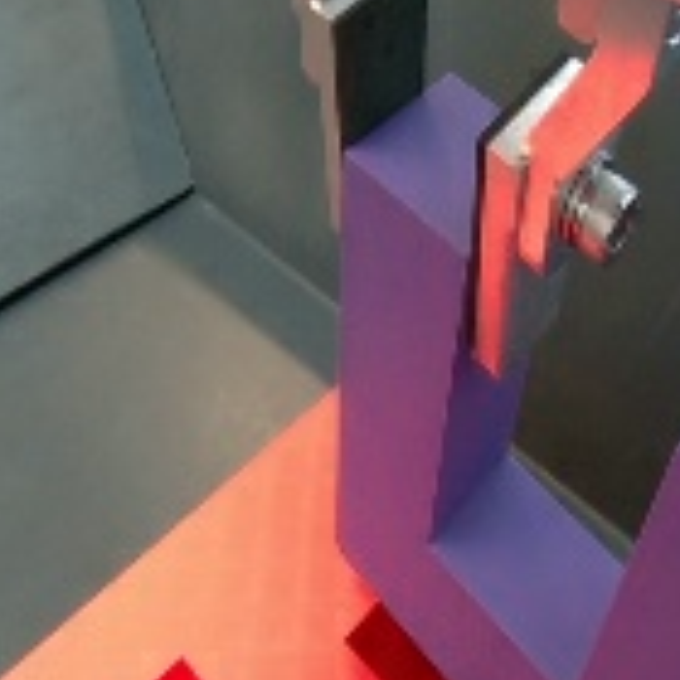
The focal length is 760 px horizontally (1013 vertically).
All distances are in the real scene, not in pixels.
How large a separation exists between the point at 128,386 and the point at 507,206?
287 mm

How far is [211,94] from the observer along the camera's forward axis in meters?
0.44

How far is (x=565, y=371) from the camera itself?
11.82 inches

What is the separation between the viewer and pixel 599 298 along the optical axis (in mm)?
285

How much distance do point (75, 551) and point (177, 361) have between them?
9.3 centimetres

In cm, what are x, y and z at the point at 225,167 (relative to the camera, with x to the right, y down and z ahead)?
(-6.4, -7.3, 44.4)

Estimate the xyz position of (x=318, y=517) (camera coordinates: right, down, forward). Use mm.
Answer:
(-7, 42, 239)

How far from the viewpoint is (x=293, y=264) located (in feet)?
1.36

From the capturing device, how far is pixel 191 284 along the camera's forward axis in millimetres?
417

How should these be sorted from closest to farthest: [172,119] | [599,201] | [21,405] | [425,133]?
[599,201], [425,133], [21,405], [172,119]

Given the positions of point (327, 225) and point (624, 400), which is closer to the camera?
point (624, 400)

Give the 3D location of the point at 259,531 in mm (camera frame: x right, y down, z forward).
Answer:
(-25, 45, 238)

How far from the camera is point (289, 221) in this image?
1.348 ft

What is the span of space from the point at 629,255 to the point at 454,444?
14.7 cm

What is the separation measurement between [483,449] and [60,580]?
0.20 metres

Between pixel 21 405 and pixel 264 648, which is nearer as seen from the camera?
pixel 264 648

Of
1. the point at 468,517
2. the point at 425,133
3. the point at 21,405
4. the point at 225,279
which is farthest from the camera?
the point at 225,279

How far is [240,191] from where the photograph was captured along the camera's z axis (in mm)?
439

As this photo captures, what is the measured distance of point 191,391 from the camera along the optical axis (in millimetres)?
364

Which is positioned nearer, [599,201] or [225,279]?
[599,201]

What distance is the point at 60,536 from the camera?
0.32 m

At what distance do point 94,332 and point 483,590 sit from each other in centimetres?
28.2

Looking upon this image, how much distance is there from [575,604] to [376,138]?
3.52 inches
